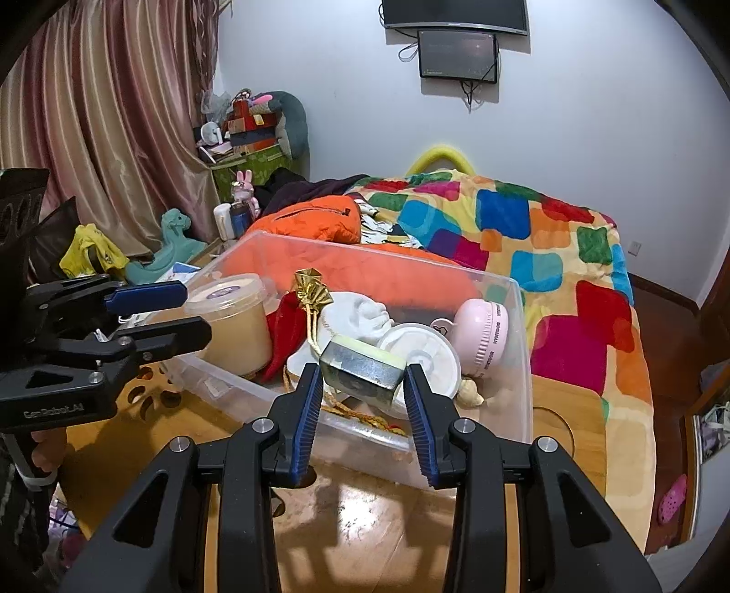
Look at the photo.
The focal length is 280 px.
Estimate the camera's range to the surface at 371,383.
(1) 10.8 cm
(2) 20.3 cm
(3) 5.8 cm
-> 1
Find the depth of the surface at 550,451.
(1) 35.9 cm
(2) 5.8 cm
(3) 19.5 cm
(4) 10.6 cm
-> 2
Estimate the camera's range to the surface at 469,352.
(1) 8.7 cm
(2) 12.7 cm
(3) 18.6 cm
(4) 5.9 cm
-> 3
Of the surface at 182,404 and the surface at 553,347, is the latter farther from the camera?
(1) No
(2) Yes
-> 2
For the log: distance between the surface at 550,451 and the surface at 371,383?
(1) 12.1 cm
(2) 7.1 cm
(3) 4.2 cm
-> 2
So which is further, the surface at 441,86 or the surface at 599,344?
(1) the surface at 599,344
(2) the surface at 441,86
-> 2
